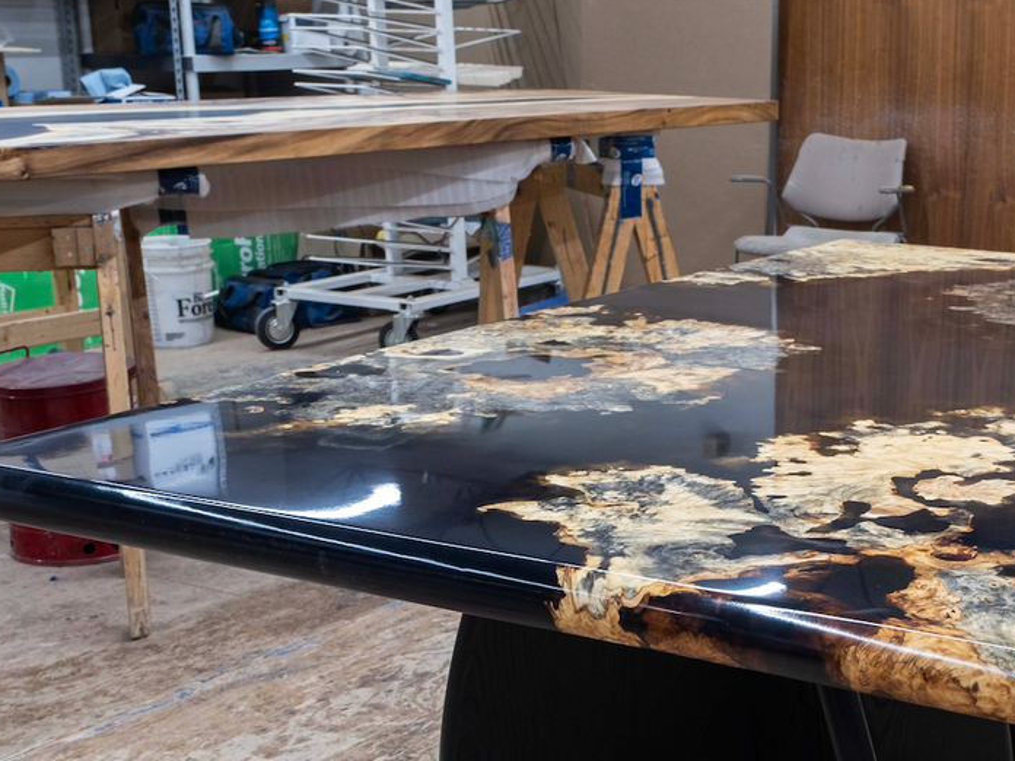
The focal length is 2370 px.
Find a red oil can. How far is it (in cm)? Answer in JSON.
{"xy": [43, 413], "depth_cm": 464.9}
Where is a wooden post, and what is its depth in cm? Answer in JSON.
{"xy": [118, 382], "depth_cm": 432.7}
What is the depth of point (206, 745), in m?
3.918
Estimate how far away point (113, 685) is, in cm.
415.8
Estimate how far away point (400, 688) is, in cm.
413.5
